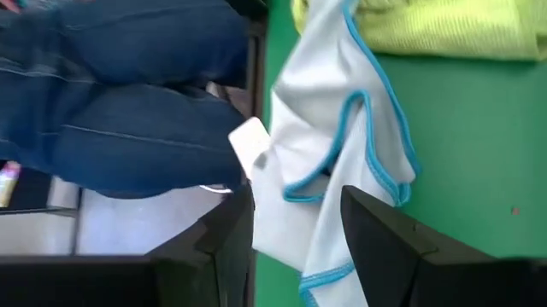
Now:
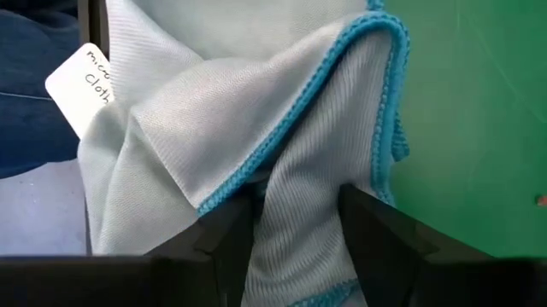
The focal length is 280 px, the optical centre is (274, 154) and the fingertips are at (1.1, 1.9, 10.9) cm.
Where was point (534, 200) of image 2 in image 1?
[511, 210]
